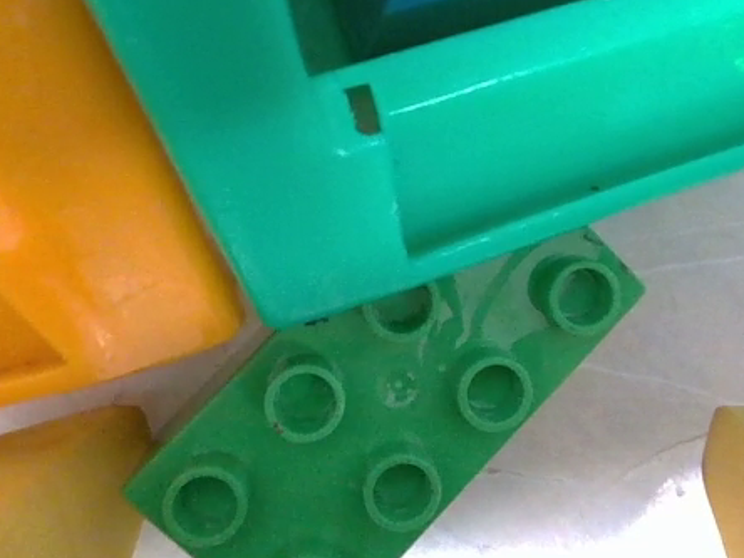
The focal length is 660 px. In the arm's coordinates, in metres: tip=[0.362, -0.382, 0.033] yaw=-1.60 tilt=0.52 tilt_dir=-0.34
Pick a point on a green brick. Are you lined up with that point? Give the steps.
Green brick: pixel (384, 436)
Where the gripper would land: (429, 443)
Error right in the picture ~ -0.008 m
Error up in the picture ~ 0.006 m
Picture right, in the arm's axes = (cos(yaw), sin(yaw)) = (cos(-1.60), sin(-1.60)) = (-0.029, -1.000)
Picture up, in the arm's axes = (-sin(yaw), cos(yaw)) = (1.000, -0.029)
Move = error right * picture right + error up * picture up = -0.008 * (-0.029, -1.000) + 0.006 * (1.000, -0.029) = (0.006, 0.008) m
New position = tip + move = (0.362, -0.382) + (0.006, 0.008) = (0.368, -0.374) m
Distance to move = sqrt(0.006**2 + 0.008**2) = 0.010 m
Lined up (within 0.02 m)? 0.010 < 0.02, so yes
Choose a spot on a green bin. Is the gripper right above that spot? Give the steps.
Green bin: pixel (619, 59)
Where the gripper would land: (429, 443)
Error right in the picture ~ 0.010 m
Error up in the picture ~ 0.046 m
Picture right, in the arm's axes = (cos(yaw), sin(yaw)) = (cos(-1.60), sin(-1.60)) = (-0.029, -1.000)
Picture up, in the arm's axes = (-sin(yaw), cos(yaw)) = (1.000, -0.029)
Move = error right * picture right + error up * picture up = 0.010 * (-0.029, -1.000) + 0.046 * (1.000, -0.029) = (0.046, -0.011) m
New position = tip + move = (0.362, -0.382) + (0.046, -0.011) = (0.408, -0.393) m
Distance to move = sqrt(0.046**2 + (-0.011)**2) = 0.047 m
Lined up (within 0.02 m)? 0.047 >= 0.02, so no
